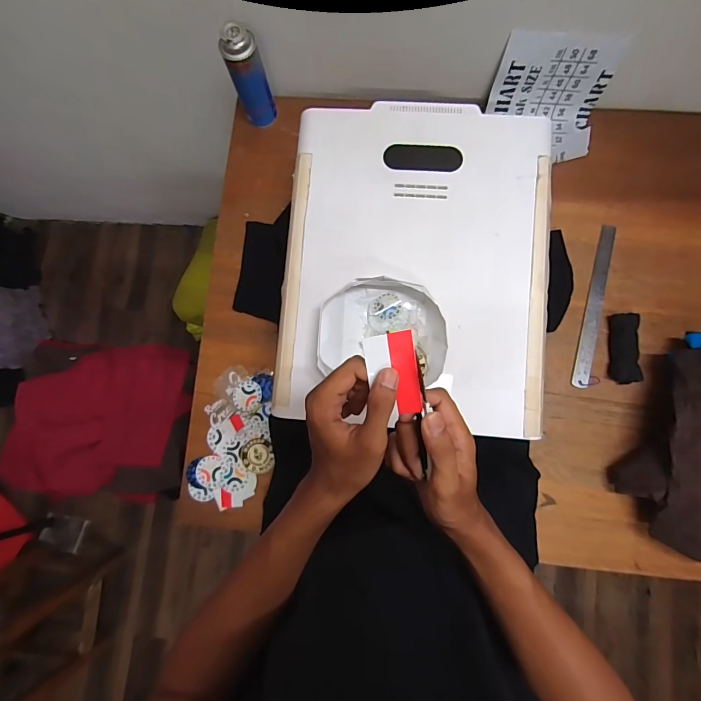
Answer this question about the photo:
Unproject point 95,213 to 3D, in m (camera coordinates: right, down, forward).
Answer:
(-1.190, -0.638, 1.731)

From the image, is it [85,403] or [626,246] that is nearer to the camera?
[626,246]

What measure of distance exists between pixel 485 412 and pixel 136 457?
0.848 metres

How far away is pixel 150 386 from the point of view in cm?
92.6

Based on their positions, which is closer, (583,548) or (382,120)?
(382,120)

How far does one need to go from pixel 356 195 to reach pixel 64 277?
5.651 ft

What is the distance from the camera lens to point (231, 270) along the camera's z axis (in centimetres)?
74.9

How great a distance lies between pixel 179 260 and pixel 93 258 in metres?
0.397

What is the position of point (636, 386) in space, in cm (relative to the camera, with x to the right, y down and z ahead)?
(52.4, 6.5, 67.8)

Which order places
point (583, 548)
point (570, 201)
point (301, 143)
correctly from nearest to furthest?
point (301, 143)
point (583, 548)
point (570, 201)

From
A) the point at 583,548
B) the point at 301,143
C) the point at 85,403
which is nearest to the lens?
the point at 301,143

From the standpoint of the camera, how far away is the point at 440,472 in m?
0.301

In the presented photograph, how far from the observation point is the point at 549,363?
0.705m

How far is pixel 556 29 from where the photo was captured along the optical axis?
63.3 centimetres

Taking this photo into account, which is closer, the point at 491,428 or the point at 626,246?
the point at 491,428

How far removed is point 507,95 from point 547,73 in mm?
73

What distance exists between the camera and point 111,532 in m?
1.496

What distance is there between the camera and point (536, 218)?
56.6 centimetres

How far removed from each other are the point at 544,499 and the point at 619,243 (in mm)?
513

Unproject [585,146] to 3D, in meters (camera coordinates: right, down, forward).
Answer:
(0.459, -0.399, 0.725)

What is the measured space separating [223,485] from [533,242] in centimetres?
68.6

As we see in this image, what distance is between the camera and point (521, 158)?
0.578 meters

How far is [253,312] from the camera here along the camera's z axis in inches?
29.36
